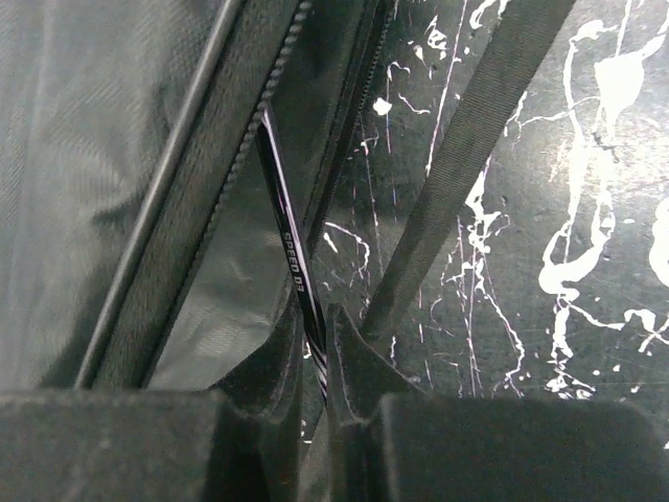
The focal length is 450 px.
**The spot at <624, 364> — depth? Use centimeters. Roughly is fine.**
20

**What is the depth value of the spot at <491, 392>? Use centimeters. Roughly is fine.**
23

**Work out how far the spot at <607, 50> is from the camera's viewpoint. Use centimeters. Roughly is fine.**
15

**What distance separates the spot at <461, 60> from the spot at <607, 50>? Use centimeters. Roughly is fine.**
5

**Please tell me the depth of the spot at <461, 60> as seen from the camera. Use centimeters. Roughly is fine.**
16

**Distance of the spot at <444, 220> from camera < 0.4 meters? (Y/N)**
Y.

